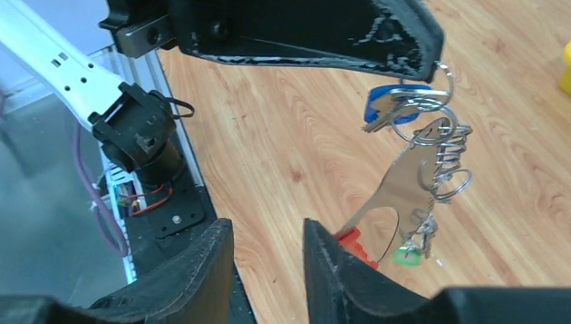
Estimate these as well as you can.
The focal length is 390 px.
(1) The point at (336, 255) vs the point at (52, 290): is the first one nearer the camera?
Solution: Yes.
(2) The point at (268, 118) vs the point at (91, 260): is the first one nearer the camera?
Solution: No.
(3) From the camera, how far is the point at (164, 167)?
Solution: About 0.494 metres.
